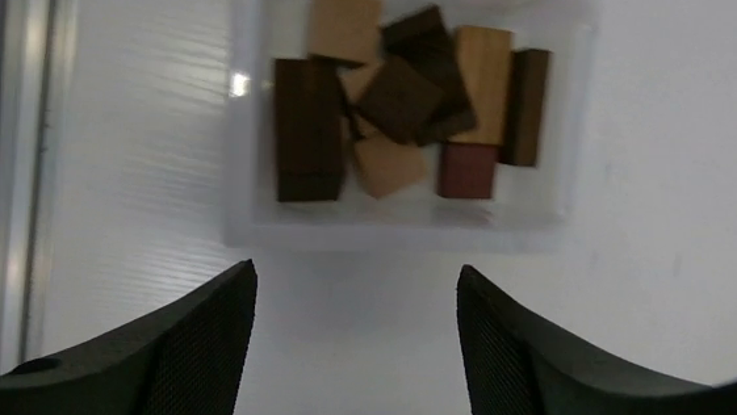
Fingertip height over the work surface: 131 mm
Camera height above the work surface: 272 mm
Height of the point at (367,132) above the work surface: 20 mm
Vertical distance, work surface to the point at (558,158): 0 mm
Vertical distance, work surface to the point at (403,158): 18 mm
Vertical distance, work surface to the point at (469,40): 18 mm
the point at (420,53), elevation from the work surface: 30 mm
